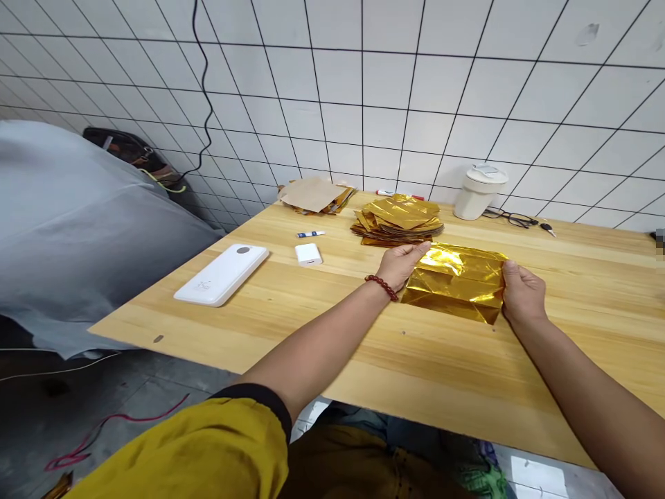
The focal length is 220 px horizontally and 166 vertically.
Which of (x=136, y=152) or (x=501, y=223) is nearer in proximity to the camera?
(x=501, y=223)

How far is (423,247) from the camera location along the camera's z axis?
13.11 inches

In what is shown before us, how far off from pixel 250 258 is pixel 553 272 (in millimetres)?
583

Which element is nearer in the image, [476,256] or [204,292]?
[476,256]

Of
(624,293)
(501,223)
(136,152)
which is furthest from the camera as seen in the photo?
(136,152)

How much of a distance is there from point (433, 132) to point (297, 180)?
369mm

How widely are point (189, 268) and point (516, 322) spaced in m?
0.554

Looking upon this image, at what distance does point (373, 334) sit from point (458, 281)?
17.0 centimetres

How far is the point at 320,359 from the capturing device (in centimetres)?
24.7

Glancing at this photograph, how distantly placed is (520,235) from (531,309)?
29.4 cm

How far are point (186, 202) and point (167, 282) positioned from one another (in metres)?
0.831

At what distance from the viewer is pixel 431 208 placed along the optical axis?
51.3 cm

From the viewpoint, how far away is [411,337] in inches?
11.70

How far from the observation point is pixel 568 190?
415mm

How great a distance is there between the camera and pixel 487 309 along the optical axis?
0.972 feet

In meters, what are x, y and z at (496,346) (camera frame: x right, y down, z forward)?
(0.235, 0.185, 0.268)

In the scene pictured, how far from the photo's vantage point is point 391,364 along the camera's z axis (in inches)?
10.77

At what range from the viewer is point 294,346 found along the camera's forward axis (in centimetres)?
25.9

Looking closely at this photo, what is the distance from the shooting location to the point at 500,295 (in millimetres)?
295

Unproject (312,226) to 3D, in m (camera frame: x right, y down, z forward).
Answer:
(-0.040, -0.068, 0.525)

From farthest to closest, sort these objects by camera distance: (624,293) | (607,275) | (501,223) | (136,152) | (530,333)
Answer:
(136,152) → (501,223) → (607,275) → (624,293) → (530,333)

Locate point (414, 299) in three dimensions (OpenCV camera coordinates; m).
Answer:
(0.133, 0.109, 0.335)

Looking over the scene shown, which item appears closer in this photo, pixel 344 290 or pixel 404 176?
pixel 344 290
